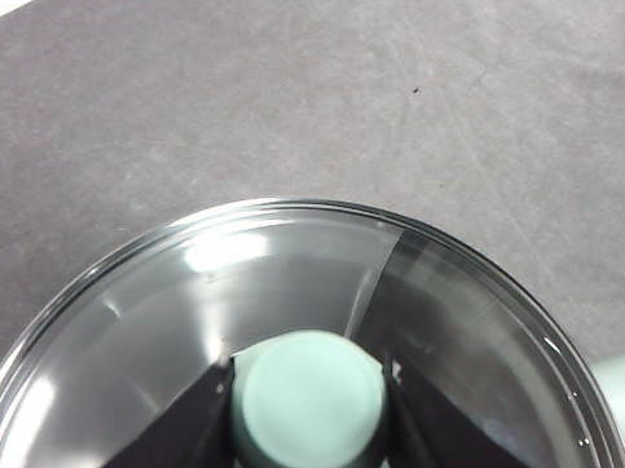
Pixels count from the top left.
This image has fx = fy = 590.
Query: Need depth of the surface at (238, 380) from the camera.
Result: 11.3 centimetres
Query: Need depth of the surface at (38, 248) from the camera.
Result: 33.6 centimetres
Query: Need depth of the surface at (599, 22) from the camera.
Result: 49.0 centimetres
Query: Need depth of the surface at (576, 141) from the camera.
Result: 41.1 centimetres
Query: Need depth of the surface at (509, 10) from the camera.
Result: 49.3 centimetres
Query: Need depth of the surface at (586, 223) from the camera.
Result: 37.2 centimetres
